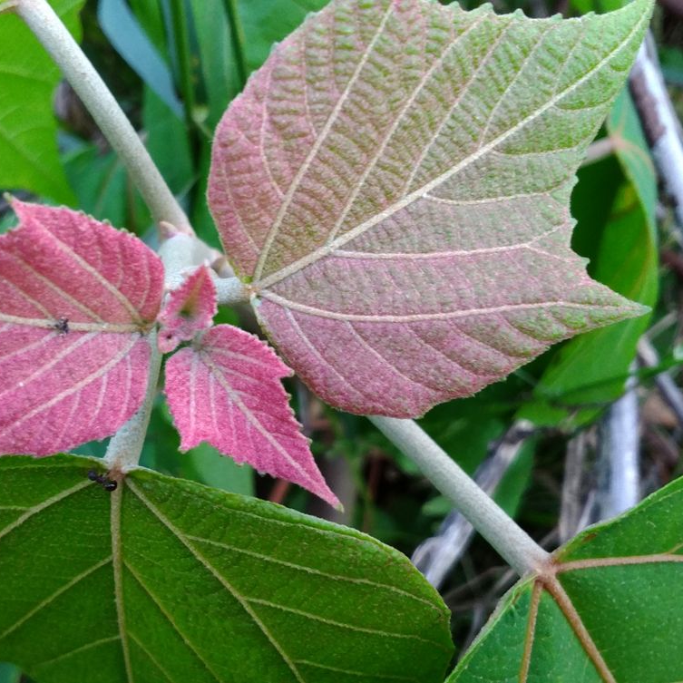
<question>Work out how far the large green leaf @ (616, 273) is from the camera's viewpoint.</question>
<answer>Approx. 22.8 centimeters</answer>
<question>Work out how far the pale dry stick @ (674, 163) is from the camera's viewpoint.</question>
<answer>Approx. 22.7 centimeters</answer>
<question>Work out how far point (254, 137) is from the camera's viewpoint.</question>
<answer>Approx. 13.7 centimeters</answer>
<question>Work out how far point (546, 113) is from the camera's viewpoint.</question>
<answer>Approx. 13.6 centimeters</answer>
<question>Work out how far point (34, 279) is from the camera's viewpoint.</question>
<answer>Approx. 12.9 centimeters</answer>
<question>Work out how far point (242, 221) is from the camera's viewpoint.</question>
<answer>Approx. 14.1 centimeters</answer>
